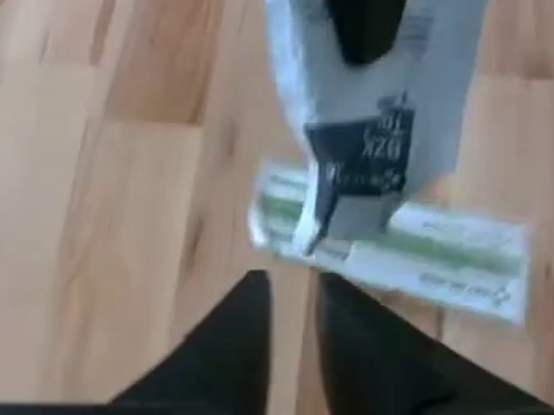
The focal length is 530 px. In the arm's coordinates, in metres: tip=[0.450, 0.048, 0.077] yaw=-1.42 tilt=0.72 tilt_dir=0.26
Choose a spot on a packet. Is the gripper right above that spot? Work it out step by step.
Packet: pixel (357, 174)
Going straight down, the gripper lands at: (304, 343)
Error right in the picture: about 0.011 m
Error up in the picture: about 0.022 m
Picture right, in the arm's axes = (cos(yaw), sin(yaw)) = (cos(-1.42), sin(-1.42)) = (0.150, -0.989)
Picture up, in the arm's axes = (-sin(yaw), cos(yaw)) = (0.989, 0.150)
Move = error right * picture right + error up * picture up = 0.011 * (0.150, -0.989) + 0.022 * (0.989, 0.150) = (0.023, -0.008) m
Goal = tip + move = (0.450, 0.048) + (0.023, -0.008) = (0.473, 0.040) m
Distance to move = sqrt(0.023^2 + (-0.008)^2) = 0.024 m
Lined up (within 0.02 m)? 0.024 >= 0.02, so no
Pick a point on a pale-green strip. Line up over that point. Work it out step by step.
Pale-green strip: pixel (414, 247)
Going straight down, the gripper lands at: (304, 343)
Error right in the picture: about 0.037 m
Error up in the picture: about 0.030 m
Picture right, in the arm's axes = (cos(yaw), sin(yaw)) = (cos(-1.42), sin(-1.42)) = (0.150, -0.989)
Picture up, in the arm's axes = (-sin(yaw), cos(yaw)) = (0.989, 0.150)
Move = error right * picture right + error up * picture up = 0.037 * (0.150, -0.989) + 0.030 * (0.989, 0.150) = (0.035, -0.032) m
Goal = tip + move = (0.450, 0.048) + (0.035, -0.032) = (0.485, 0.016) m
Distance to move = sqrt(0.035^2 + (-0.032)^2) = 0.047 m
Already lined up (within 0.02 m)? 0.047 >= 0.02, so no
